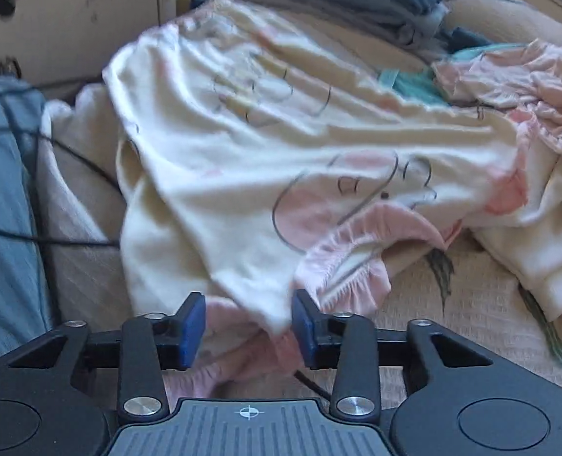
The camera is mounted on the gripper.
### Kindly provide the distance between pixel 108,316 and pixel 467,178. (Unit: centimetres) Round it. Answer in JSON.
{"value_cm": 25}

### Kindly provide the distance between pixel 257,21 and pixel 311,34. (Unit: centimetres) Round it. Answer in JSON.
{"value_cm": 7}

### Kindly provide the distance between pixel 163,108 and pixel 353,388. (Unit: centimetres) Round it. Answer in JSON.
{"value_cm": 25}

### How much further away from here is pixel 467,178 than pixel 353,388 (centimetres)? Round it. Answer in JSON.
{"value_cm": 17}

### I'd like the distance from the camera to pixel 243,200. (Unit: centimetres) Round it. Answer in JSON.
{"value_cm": 21}

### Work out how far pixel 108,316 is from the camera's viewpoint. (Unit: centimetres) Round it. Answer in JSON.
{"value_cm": 20}

